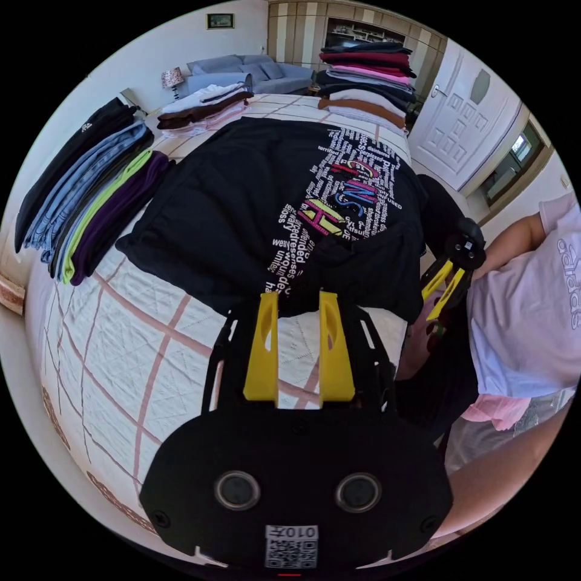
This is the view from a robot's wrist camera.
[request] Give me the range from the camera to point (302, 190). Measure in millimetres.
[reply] 285 mm.
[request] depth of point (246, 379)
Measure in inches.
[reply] 2.7 in.
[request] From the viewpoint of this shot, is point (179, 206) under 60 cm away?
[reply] Yes.
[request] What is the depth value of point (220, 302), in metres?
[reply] 0.229 m.
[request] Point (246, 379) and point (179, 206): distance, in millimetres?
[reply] 390 mm.
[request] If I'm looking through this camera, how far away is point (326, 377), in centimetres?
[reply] 6.8 cm.
